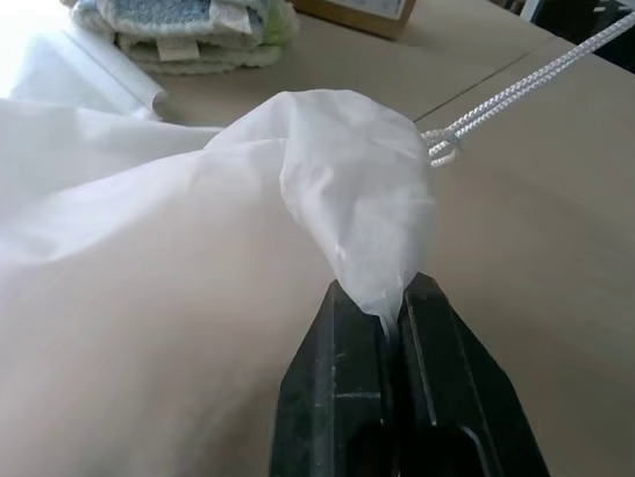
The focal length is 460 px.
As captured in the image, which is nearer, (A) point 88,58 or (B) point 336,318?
(B) point 336,318

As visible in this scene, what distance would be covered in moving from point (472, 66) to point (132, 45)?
0.915 ft

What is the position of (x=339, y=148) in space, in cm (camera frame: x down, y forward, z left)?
(-1.9, 9.7, -0.5)

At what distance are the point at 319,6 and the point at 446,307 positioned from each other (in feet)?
1.230

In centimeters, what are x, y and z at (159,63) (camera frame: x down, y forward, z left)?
(-10.6, 28.3, 9.6)

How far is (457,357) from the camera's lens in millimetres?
63

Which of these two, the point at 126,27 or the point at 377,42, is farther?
the point at 377,42

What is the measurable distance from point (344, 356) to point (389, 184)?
0.037m

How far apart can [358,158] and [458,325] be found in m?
0.041

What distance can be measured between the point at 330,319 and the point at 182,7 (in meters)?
0.245

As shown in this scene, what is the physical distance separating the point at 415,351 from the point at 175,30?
0.247 m

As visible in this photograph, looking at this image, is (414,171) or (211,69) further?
(211,69)

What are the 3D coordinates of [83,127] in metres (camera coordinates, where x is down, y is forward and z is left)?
(-0.048, 0.201, 0.101)

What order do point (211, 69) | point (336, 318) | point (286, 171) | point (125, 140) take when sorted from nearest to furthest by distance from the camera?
point (336, 318)
point (286, 171)
point (125, 140)
point (211, 69)

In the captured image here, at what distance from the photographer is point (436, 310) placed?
0.227 ft

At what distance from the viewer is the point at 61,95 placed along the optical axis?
23.6 centimetres

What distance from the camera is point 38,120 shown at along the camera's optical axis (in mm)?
196

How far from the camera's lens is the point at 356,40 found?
387 mm

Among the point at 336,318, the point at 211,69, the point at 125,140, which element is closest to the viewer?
the point at 336,318

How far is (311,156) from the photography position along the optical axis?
3.81 inches

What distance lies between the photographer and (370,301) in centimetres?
7.2

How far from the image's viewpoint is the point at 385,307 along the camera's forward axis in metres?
0.071

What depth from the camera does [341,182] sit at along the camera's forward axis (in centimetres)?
8.8
